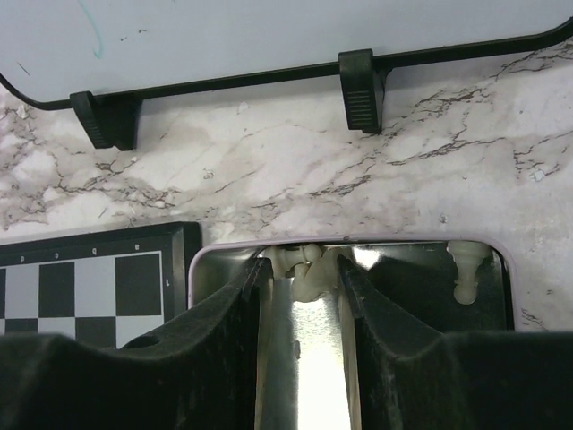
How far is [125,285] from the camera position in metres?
0.214

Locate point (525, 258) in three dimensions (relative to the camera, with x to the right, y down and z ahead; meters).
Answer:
(0.093, 0.017, 0.144)

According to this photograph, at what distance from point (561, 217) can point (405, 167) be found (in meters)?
0.064

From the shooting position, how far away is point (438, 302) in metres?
0.154

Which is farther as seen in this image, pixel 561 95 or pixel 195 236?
pixel 195 236

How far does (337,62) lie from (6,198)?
26.7 cm

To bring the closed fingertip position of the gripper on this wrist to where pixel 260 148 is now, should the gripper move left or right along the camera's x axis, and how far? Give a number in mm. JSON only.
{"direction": "left", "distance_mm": 20}

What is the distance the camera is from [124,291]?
8.41 inches

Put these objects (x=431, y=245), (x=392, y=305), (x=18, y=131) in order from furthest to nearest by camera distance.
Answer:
(x=18, y=131) > (x=431, y=245) > (x=392, y=305)

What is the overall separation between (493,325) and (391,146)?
8.6cm

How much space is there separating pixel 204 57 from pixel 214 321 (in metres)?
0.133

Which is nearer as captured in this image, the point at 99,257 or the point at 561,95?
the point at 561,95

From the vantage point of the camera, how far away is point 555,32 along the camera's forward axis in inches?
4.80

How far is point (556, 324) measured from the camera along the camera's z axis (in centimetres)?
13.7

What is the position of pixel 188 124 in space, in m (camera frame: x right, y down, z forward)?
(-0.055, -0.052, 0.226)

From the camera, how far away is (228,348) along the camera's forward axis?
3.19 inches

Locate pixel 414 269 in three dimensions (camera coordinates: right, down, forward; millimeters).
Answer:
(54, 23, 159)

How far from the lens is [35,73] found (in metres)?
0.226

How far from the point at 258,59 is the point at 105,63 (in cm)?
8.5

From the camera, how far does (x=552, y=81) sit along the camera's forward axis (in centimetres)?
14.5

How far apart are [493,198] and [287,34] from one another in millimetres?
107

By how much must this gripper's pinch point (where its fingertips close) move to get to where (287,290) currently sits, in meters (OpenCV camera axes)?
(-0.006, 0.016, 0.036)

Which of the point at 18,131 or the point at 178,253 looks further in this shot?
the point at 18,131

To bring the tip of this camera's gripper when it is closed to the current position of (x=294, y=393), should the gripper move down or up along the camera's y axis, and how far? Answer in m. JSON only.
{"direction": "down", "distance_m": 0.063}

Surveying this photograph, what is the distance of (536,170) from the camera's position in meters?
0.145

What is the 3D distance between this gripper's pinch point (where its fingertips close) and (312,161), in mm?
61

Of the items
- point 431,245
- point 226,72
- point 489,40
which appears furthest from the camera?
point 226,72
